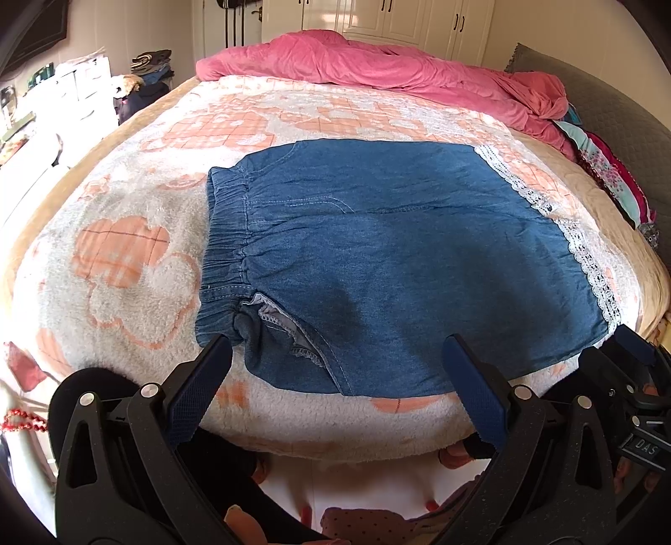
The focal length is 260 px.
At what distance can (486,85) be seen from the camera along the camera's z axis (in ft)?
2.447

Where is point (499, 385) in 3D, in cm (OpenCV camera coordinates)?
(5.4, 3.9, 6.6)

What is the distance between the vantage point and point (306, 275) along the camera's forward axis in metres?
0.181

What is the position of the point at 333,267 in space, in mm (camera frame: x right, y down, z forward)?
(-2, 0, 194)

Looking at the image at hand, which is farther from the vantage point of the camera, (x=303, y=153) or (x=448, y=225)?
(x=303, y=153)

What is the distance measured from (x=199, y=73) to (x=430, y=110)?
87.6 cm

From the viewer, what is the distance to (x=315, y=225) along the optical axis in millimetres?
217

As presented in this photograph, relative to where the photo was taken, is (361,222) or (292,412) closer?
(292,412)

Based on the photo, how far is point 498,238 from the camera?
0.252 metres

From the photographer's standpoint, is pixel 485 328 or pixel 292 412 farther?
pixel 485 328

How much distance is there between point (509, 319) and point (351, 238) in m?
0.164

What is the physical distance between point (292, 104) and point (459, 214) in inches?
17.36

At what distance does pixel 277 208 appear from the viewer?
0.223m

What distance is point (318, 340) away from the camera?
0.155m

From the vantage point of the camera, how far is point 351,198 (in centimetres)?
24.9

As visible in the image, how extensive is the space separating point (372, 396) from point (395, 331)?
0.162ft

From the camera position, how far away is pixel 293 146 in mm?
307

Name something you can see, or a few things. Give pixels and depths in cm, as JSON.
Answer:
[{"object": "blanket", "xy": [126, 259], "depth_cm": 19.1}]
